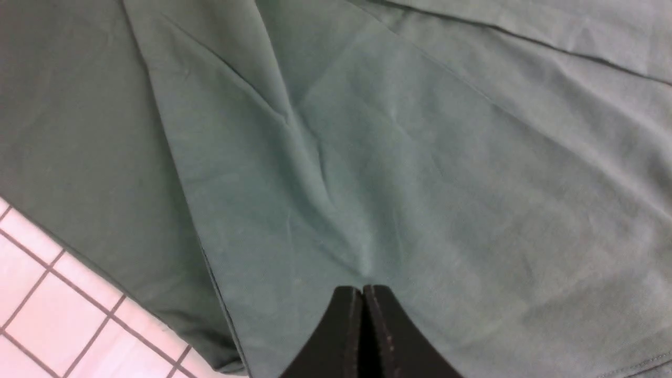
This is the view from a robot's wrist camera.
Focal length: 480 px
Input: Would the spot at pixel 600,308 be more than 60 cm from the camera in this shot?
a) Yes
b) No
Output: b) No
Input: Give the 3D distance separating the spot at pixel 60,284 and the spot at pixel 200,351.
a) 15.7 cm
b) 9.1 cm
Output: b) 9.1 cm
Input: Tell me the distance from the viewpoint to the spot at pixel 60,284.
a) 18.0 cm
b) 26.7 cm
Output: b) 26.7 cm
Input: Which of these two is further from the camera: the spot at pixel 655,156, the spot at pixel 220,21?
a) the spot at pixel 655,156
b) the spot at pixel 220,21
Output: b) the spot at pixel 220,21
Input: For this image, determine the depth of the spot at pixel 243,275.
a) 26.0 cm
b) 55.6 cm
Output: a) 26.0 cm
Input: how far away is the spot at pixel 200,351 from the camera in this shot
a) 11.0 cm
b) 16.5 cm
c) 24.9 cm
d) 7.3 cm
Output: c) 24.9 cm
